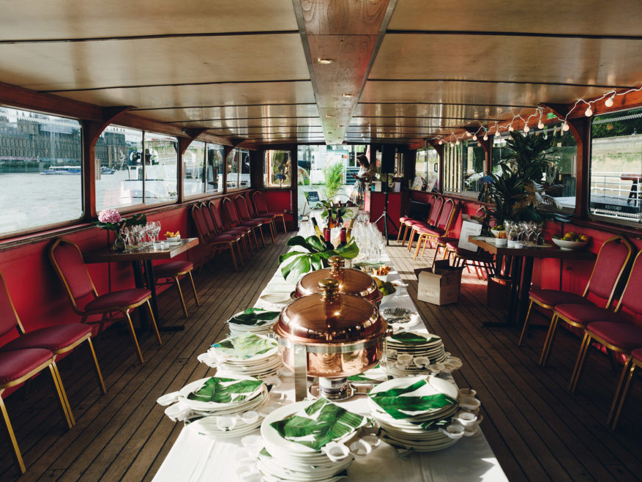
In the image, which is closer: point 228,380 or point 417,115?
point 228,380

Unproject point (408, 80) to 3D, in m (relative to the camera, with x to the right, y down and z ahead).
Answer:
(0.70, -1.28, 3.75)

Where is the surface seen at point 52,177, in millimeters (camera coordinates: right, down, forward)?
(-2646, -625, 4761)

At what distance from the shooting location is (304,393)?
1450 millimetres

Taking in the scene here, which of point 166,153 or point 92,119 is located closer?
point 92,119

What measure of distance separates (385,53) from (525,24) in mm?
867

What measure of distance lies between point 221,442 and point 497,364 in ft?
11.0

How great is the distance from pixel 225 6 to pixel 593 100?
4.21m

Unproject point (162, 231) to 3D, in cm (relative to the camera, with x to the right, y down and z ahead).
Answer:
(-227, -14, 689)

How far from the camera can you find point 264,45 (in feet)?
8.88

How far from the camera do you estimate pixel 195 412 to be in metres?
1.44

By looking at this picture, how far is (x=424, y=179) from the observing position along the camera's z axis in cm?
1187

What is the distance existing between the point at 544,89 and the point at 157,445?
4.15 meters

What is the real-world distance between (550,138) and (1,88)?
5310 millimetres

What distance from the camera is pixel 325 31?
183cm

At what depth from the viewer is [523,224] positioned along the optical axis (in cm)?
497

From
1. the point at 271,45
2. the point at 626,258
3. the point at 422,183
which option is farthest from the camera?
the point at 422,183

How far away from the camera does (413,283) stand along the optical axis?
7.16 meters

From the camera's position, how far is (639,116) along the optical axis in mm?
4275

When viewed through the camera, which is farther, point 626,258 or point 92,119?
point 92,119

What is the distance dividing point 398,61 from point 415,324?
5.89 feet

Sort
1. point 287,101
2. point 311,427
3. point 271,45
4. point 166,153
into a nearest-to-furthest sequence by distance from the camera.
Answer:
1. point 311,427
2. point 271,45
3. point 287,101
4. point 166,153

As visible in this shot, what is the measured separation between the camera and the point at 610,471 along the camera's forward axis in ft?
8.55
